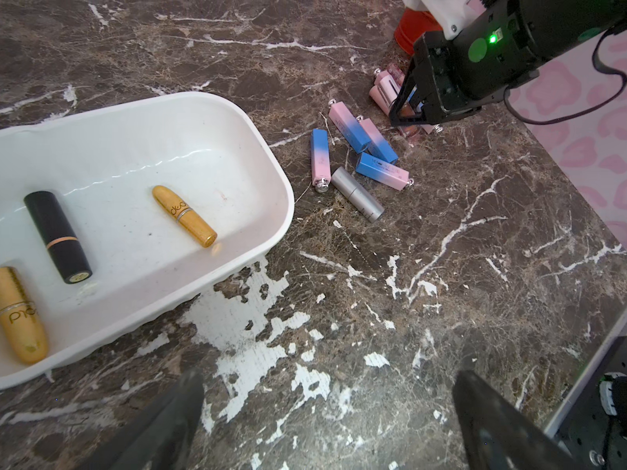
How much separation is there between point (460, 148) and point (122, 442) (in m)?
0.490

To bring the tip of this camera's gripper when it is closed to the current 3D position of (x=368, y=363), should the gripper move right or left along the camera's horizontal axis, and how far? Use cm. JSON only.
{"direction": "right", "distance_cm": 5.0}

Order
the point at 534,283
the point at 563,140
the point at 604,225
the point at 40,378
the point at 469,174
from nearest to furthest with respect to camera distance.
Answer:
1. the point at 40,378
2. the point at 534,283
3. the point at 469,174
4. the point at 604,225
5. the point at 563,140

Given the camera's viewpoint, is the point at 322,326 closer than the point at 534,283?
Yes

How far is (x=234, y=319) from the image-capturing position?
25.4cm

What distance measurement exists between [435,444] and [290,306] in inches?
7.43

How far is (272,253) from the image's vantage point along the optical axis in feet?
0.936

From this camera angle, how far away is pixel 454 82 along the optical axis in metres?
0.224

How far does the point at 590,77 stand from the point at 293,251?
601 mm

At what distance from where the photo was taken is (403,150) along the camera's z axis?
0.386 m

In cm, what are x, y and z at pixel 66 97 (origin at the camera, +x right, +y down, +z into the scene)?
(-26.4, -13.8, 29.9)

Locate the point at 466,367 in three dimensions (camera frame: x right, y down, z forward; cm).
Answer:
(17.2, 13.9, 28.5)

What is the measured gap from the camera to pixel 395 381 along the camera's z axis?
0.264m

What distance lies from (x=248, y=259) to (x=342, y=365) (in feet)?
0.453

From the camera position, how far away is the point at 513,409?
0.073m

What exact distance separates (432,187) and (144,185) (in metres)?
0.356

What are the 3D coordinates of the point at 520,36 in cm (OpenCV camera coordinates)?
(14.7, -13.2, 17.6)

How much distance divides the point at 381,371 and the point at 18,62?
49.3 centimetres

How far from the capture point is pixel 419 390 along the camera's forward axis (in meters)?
0.266

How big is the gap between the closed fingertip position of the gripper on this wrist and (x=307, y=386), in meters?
0.172

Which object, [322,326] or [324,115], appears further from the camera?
[324,115]

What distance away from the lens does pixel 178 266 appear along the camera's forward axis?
0.844 feet

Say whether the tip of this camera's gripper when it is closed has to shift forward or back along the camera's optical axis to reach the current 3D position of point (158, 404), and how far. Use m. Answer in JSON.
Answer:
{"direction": "back", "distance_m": 0.018}

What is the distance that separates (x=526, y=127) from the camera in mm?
487

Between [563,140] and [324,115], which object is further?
[563,140]

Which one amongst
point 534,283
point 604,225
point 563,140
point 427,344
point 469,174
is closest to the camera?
point 427,344

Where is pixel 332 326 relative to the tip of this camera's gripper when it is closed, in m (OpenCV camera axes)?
(0.013, 0.038, 0.175)
